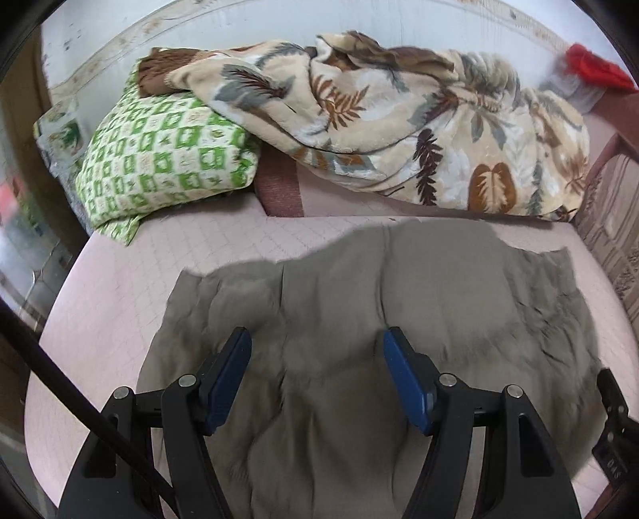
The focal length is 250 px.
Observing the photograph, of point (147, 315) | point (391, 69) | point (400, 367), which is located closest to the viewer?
point (400, 367)

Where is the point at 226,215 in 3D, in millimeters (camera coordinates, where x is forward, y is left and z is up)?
(459, 182, 103)

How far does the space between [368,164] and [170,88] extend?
0.415 m

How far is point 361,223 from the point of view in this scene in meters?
0.450

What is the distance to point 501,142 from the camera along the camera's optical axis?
1.109 ft

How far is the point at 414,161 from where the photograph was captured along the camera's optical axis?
0.375 meters

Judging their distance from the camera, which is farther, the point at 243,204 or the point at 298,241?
the point at 243,204

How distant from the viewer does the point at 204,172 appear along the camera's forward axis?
1.089 ft

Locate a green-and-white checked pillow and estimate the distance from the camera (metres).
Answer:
(160, 164), 0.320 metres

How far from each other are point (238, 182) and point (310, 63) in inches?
11.69

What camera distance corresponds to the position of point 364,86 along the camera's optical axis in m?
0.362

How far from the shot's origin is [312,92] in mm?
344

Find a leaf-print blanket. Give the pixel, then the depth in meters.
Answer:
[399, 132], 0.358 meters

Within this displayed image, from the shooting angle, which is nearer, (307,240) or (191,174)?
(191,174)

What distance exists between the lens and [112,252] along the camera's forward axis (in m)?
0.410

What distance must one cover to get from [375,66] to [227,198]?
1.395ft

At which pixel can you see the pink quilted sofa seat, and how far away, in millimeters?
(120, 288), 353 millimeters

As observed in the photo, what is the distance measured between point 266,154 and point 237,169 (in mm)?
99

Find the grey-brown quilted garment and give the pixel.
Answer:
(360,319)

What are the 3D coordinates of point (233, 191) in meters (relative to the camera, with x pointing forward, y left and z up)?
(0.503, 0.186, 0.166)

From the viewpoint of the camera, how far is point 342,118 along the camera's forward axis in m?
0.359
